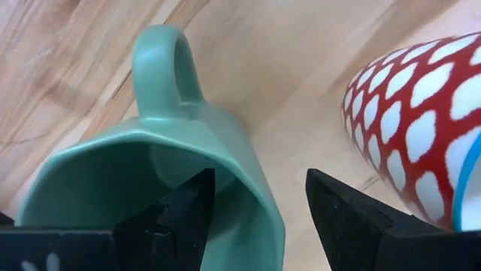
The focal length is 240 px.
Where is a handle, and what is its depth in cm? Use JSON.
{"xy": [166, 83], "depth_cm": 7.8}
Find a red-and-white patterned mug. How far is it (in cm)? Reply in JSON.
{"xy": [411, 105], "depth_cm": 8.5}
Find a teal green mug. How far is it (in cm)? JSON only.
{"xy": [110, 175], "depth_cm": 12.0}
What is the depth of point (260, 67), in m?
0.155
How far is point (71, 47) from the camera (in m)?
0.151
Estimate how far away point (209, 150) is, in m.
0.070
